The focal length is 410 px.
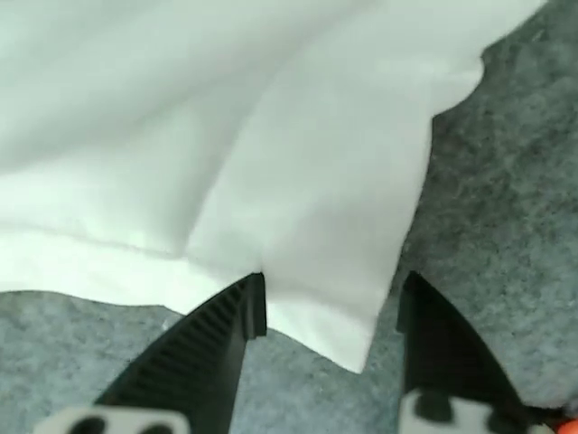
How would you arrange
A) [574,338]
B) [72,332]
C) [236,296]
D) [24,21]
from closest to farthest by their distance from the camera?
[24,21] → [236,296] → [72,332] → [574,338]

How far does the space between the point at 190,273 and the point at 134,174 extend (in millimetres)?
36

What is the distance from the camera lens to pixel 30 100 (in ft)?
0.330

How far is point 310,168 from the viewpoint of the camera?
0.116m

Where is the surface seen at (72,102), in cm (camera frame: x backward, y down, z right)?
(-10.1, -2.8, -5.3)

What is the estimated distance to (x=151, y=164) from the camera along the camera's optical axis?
11.3 cm

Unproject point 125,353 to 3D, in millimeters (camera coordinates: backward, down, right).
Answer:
(-146, 48, -58)

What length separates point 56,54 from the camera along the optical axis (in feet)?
0.317

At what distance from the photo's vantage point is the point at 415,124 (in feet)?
0.368

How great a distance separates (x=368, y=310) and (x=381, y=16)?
90mm

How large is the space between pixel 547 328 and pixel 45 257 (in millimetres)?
180

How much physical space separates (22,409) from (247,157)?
0.443 feet

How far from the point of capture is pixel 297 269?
0.415ft

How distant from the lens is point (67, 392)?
0.153m

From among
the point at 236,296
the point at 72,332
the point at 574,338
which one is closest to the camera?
the point at 236,296

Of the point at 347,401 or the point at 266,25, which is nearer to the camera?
the point at 266,25

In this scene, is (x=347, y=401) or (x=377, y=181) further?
(x=347, y=401)

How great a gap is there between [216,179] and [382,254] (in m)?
0.058

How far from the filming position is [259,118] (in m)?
0.110

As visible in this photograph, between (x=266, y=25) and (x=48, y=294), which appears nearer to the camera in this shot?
(x=266, y=25)

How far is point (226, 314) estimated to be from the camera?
0.109 m

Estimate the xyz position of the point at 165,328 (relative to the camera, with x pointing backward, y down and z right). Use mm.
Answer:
(-142, 38, -42)
